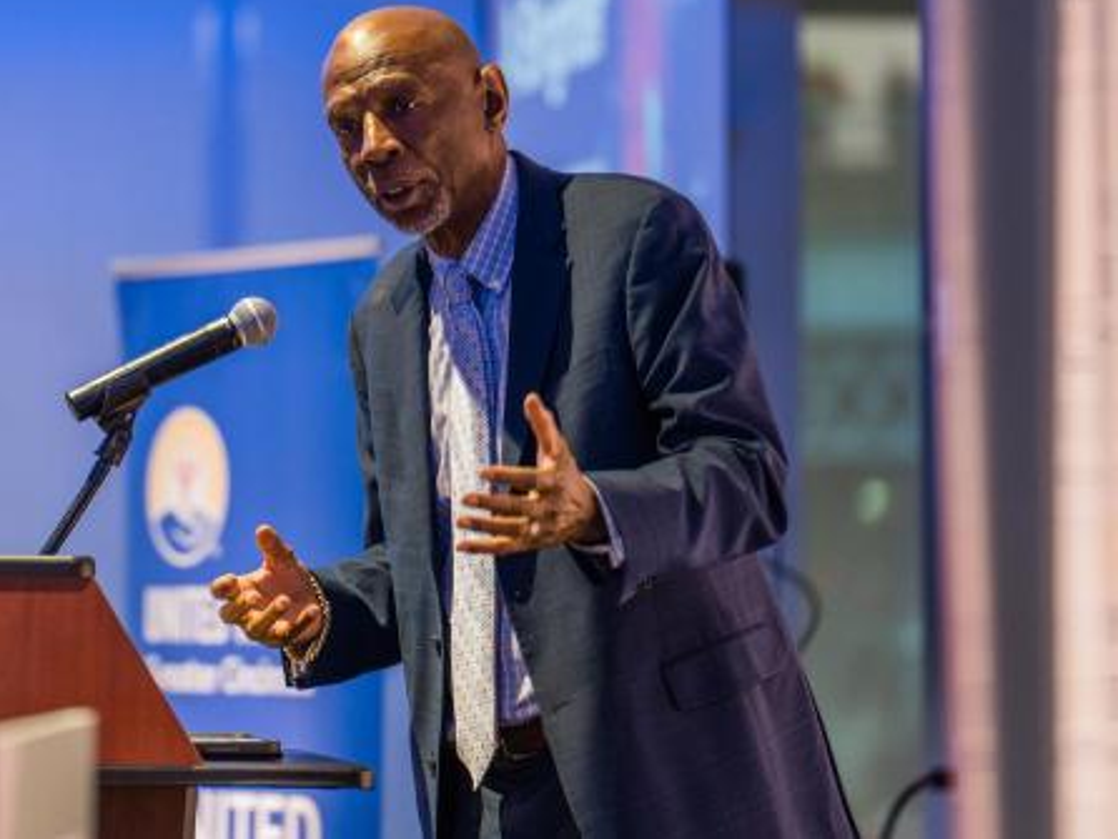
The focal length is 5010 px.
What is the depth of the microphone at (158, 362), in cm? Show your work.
Edge pixels: (74, 418), (275, 308)
Actual span across the view ≈ 25.2 cm
Apparent span = √((275 − 74)² + (418 − 308)²) = 229 px
Distance = focal length × actual span ÷ apparent span = 5010 × 25.2 ÷ 229 = 551.3 cm
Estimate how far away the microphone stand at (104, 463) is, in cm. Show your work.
Edge pixels: (121, 399), (57, 555)
Actual span across the view ≈ 18.4 cm
Apparent span = √((121 − 57)² + (555 − 399)²) = 169 px
Distance = focal length × actual span ÷ apparent span = 5010 × 18.4 ÷ 169 = 545.5 cm
